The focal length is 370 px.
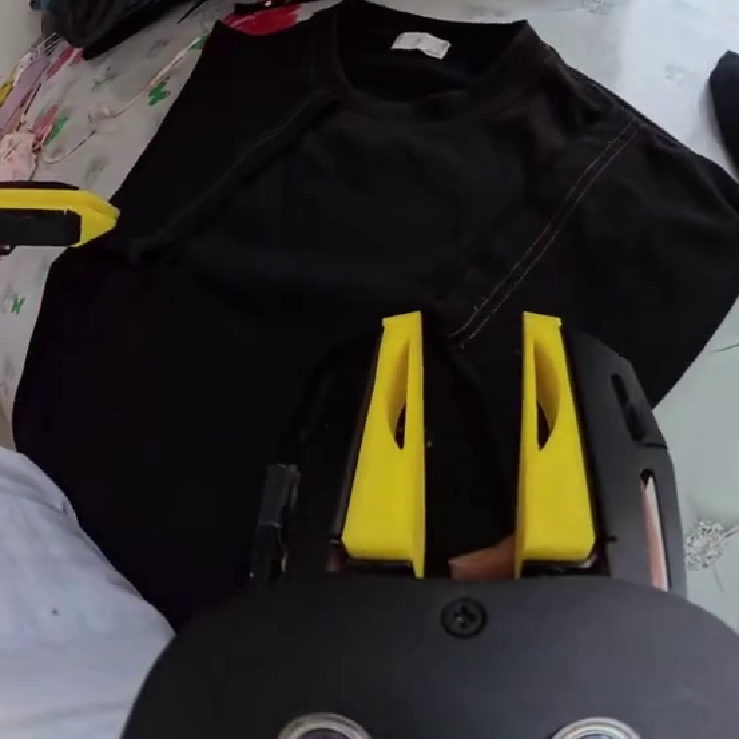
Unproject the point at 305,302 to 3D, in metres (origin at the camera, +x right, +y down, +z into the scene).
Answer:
(-0.043, -0.043, 0.243)

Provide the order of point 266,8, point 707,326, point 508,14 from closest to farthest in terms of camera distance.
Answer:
point 707,326 < point 508,14 < point 266,8

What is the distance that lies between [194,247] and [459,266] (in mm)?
206

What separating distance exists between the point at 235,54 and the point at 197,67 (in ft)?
0.17

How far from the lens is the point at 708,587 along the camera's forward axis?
0.15m

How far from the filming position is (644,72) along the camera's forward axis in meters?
0.19

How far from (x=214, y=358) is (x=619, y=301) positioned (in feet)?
0.88

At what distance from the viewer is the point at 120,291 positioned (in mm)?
299

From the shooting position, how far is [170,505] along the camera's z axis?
26.2 centimetres

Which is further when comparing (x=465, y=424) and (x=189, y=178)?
(x=189, y=178)

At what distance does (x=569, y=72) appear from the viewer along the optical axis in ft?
0.63

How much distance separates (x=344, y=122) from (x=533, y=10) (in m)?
0.23

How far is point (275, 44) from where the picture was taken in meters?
0.28

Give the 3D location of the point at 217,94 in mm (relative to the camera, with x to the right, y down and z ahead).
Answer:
(-161, -254, 290)

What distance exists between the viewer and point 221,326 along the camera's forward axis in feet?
0.86

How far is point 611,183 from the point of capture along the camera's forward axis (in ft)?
0.59

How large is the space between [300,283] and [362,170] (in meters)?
0.09

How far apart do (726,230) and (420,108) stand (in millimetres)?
240

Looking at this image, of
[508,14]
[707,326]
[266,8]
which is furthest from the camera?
[266,8]

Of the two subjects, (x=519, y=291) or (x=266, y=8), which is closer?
(x=519, y=291)

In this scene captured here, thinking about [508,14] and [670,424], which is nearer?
[670,424]

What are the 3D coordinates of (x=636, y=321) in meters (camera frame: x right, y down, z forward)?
(0.151, -0.025, 0.175)

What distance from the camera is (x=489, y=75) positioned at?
0.709ft
